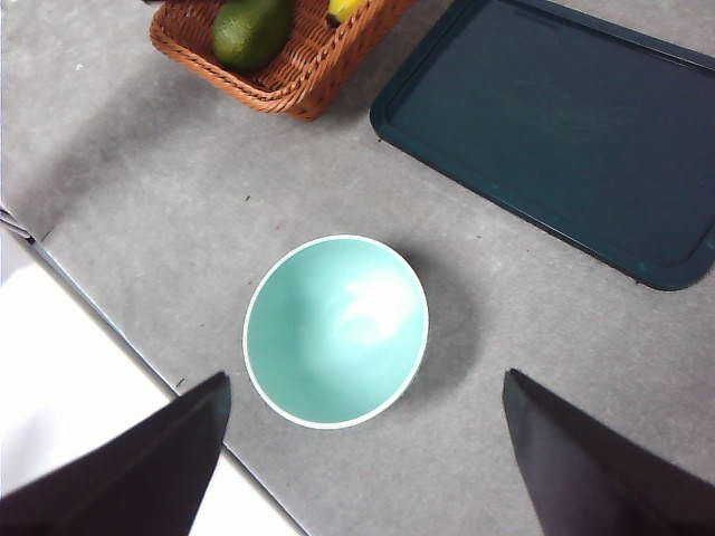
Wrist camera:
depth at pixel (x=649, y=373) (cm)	30.0
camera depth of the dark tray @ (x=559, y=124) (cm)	36.9
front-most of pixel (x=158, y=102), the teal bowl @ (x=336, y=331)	teal bowl @ (x=336, y=331)
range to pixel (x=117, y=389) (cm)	39.9
